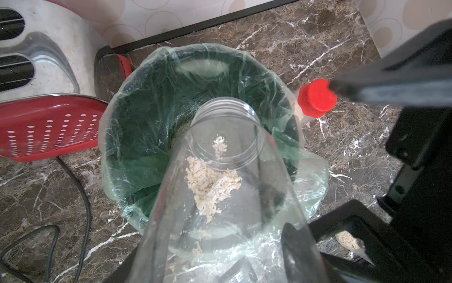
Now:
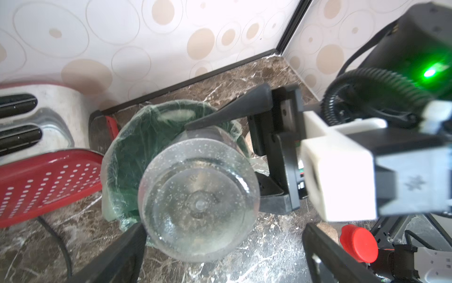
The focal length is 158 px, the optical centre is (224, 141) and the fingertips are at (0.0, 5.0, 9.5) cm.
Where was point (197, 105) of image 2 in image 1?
[235, 55]
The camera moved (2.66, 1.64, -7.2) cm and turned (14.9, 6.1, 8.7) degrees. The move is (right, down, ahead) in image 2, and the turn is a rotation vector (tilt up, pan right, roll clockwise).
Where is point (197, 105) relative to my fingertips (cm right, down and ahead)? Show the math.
Same point in image 1: (235, 55)
Lens distortion: small
Without the rotation = (235, 55) rotated by (-14.9, -6.1, -8.7) degrees = (209, 103)
Disparity in x = 209 - 197 = 12 px
Pixels from centre = 209 - 224 = -15 px
Depth = (focal length · move right - pixels from centre · move ahead) / disparity = (158 · 2.66 - (-15) · (-7.2)) / 12 = (420.28 - 108) / 12 = 312.28 / 12 = 26.0 cm
Right of the camera ≈ -4.4 cm
Down from the camera ≈ -5.6 cm
From the fingertips = (right, down, depth) - fingertips = (-4.4, -5.6, 26.0) - (0.0, 5.0, 9.5) = (-4.4, -10.6, 16.5) cm
If I closed now, would that point be between the fingertips? no
